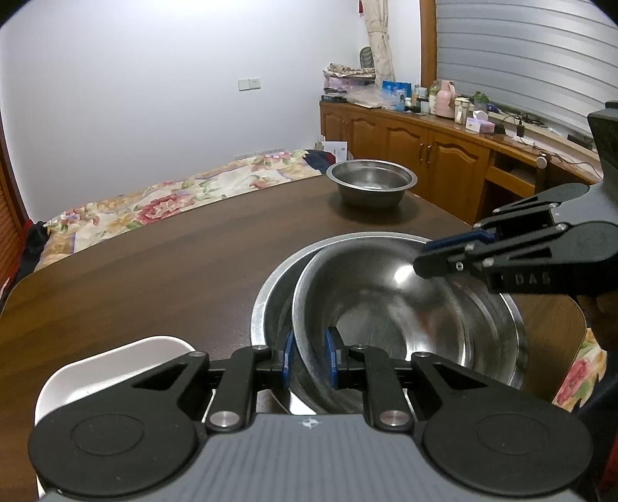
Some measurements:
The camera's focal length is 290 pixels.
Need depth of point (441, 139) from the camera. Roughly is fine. about 126 centimetres
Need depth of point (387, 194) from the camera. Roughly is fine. about 36 centimetres
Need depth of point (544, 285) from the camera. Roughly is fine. about 11 centimetres
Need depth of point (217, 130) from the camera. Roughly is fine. about 189 centimetres
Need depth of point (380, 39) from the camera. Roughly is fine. about 161 centimetres
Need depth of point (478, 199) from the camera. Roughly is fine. about 119 centimetres
